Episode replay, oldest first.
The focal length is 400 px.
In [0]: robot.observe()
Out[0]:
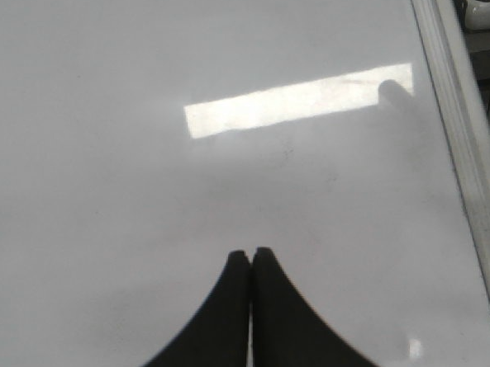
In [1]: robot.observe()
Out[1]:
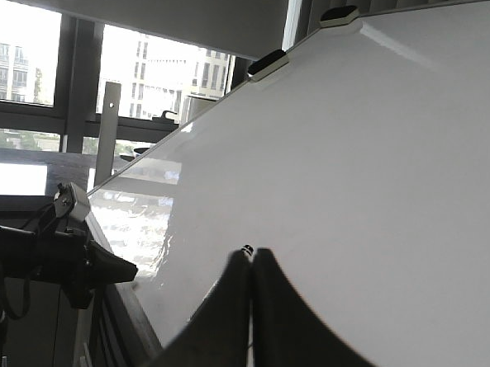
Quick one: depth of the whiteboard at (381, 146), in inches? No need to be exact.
22

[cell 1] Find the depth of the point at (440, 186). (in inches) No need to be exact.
18

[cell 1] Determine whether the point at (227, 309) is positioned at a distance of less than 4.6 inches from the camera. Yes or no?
yes

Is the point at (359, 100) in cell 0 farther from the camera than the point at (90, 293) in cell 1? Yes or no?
no

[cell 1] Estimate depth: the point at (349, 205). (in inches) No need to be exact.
20

